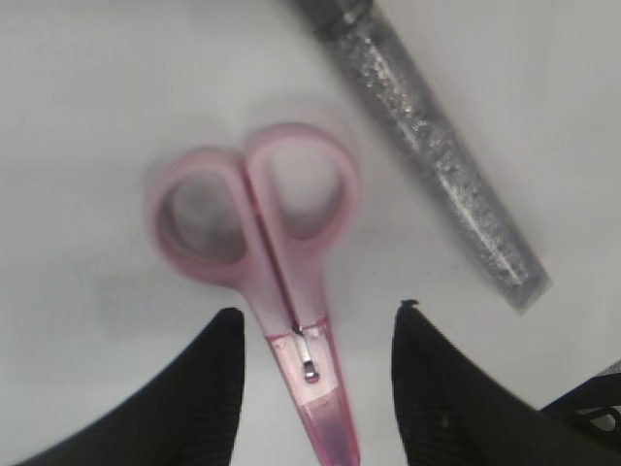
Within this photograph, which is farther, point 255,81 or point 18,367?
point 18,367

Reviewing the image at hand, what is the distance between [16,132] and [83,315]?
0.049m

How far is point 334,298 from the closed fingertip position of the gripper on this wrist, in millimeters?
20

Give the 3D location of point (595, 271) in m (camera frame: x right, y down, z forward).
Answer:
(0.091, 0.017, 0.153)

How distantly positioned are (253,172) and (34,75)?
0.049m

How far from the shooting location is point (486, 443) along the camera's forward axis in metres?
0.066

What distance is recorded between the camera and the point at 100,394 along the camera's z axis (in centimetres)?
13.8

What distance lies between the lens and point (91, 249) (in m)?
0.117

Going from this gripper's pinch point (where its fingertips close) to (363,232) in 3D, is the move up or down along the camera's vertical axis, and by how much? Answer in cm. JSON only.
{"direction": "up", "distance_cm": 2.8}

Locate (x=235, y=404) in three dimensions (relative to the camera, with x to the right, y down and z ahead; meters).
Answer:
(-0.017, 0.042, 0.107)

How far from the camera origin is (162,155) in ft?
0.363

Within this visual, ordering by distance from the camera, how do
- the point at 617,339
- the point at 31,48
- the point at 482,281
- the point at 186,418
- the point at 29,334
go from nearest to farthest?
the point at 186,418 → the point at 31,48 → the point at 29,334 → the point at 482,281 → the point at 617,339

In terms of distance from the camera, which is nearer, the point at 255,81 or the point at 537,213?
the point at 255,81

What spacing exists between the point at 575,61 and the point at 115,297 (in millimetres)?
131

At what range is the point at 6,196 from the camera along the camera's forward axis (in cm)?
10.8

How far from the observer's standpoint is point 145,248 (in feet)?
0.394

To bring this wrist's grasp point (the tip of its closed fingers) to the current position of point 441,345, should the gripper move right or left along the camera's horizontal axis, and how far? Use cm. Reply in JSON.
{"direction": "right", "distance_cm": 2.4}

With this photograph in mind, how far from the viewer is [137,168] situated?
0.111 metres

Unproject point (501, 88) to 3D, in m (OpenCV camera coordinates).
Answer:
(0.047, -0.032, 0.119)

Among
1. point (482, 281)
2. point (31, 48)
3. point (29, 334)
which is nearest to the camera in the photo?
point (31, 48)

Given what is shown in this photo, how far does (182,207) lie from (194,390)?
0.162 ft

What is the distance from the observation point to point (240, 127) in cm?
11.1

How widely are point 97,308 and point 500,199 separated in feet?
0.366

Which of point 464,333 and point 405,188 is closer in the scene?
point 405,188

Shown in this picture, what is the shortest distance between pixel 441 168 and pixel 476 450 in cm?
6.9

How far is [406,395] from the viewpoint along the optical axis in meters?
0.106

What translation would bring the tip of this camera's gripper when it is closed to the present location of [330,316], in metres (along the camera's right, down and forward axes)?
(0.004, -0.002, 0.021)
